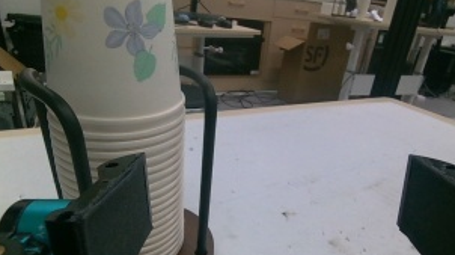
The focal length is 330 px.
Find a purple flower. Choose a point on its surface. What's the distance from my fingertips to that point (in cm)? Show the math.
Where the fingertips would meet: at (273, 190), depth ~ 11.4 cm
Purple flower: at (128, 27), depth ~ 13.9 cm
Forward = object depth - fingertip depth = 13.9 - 11.4 = 2.5 cm
Right of the fingertips ~ -5.9 cm
Down from the fingertips ~ -6.8 cm
Total distance = sqrt(forward**2 + right**2 + down**2) = sqrt(2.5**2 + (-5.9)**2 + (-6.8)**2) = 9.3 cm
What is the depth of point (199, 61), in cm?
200.2
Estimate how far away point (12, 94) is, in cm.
127.3
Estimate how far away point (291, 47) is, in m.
2.58
